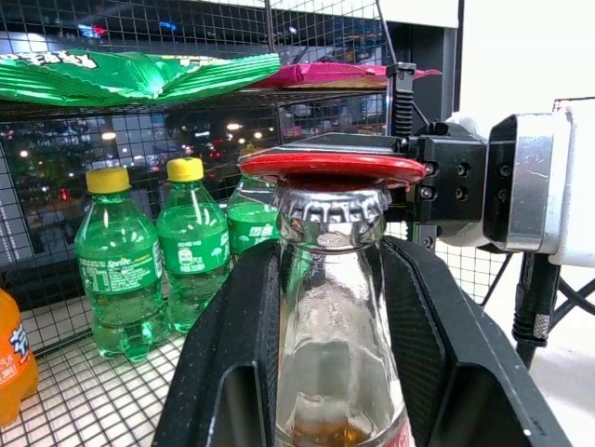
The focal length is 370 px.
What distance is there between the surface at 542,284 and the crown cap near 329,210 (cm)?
11.4 centimeters
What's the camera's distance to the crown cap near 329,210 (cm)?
Roughly 8.6 centimeters.
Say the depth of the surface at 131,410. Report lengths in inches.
Estimated at 10.2 inches.
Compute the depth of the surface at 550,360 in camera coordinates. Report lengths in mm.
Maybe 271 millimeters.
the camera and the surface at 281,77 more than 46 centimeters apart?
No.
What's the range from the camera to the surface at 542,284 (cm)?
Maybe 14.8 centimeters.
